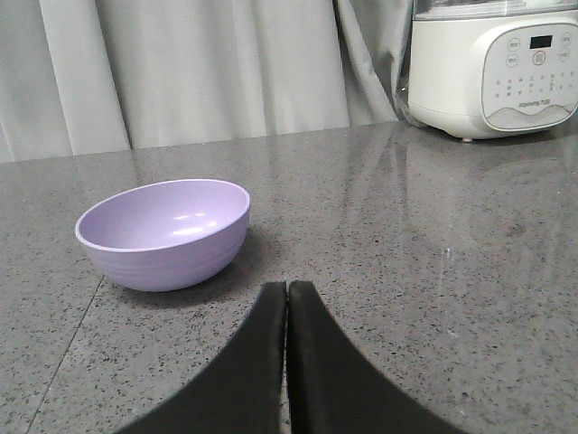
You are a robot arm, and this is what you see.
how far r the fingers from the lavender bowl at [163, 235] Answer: 305 millimetres.
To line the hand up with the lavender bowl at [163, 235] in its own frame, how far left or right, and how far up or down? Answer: Left by 109 millimetres and down by 101 millimetres.
